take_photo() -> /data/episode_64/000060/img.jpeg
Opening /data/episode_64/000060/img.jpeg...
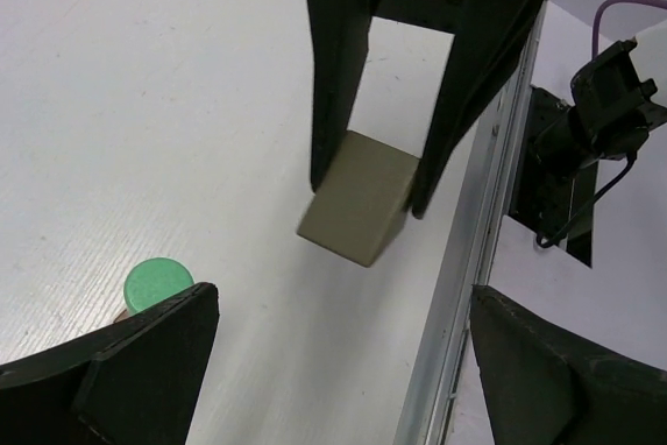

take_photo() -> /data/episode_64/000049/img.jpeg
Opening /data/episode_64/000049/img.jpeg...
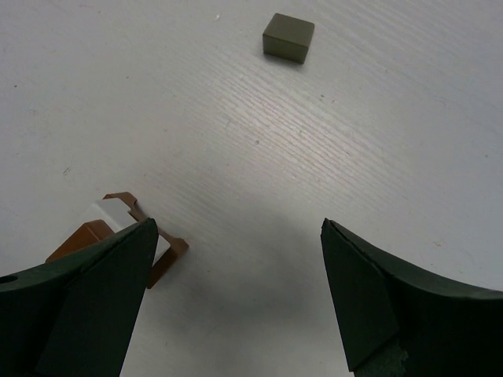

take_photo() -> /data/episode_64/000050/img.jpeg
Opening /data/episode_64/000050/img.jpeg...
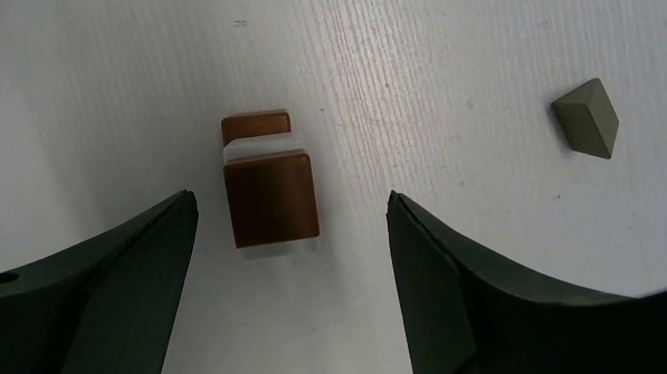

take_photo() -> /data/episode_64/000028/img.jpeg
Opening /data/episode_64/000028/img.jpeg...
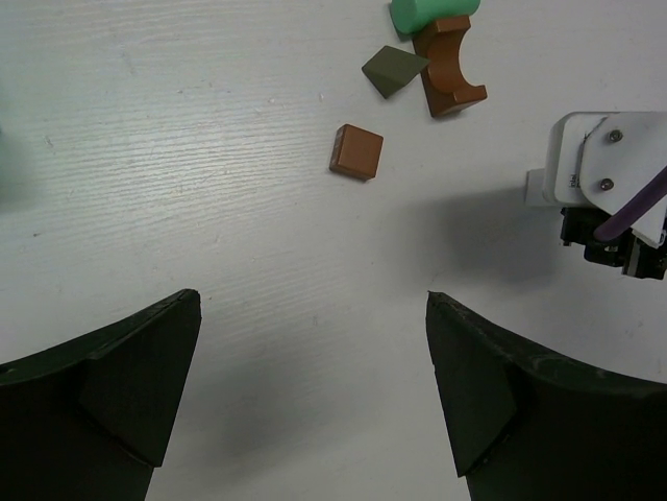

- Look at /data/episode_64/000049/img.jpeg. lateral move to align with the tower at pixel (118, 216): 6.6 centimetres to the left
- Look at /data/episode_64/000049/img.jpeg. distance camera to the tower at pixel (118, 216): 16.6 centimetres
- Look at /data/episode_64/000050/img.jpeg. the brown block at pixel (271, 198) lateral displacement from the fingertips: 0.6 centimetres to the left
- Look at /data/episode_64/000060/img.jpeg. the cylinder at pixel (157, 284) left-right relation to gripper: left
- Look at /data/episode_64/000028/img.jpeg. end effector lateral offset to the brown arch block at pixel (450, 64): 9.6 centimetres to the right
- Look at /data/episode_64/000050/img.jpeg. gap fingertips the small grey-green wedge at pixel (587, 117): 15.1 centimetres
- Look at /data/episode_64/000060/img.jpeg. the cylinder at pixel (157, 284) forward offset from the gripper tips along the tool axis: 3.2 centimetres
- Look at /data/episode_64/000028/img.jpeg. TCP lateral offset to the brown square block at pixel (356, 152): 2.5 centimetres to the right
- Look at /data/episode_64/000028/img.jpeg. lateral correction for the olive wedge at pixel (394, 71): right
